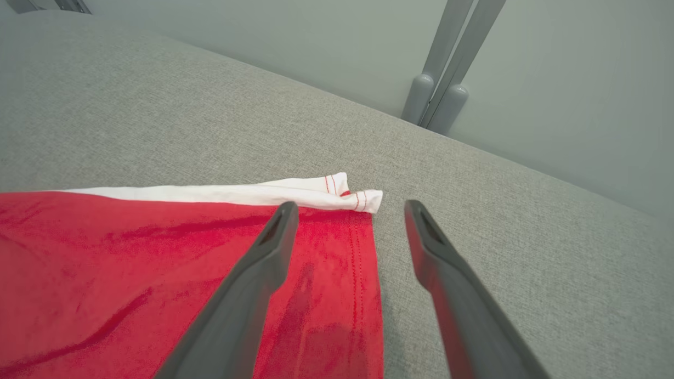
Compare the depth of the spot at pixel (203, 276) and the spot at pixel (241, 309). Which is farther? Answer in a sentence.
I'd go with the spot at pixel (203, 276).
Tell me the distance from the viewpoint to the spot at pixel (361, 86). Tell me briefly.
About 57.3cm.
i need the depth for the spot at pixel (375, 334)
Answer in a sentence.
The depth is 16.8cm.
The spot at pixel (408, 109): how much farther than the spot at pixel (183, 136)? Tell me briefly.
About 33.0cm.
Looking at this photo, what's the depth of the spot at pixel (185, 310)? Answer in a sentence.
The depth is 16.0cm.
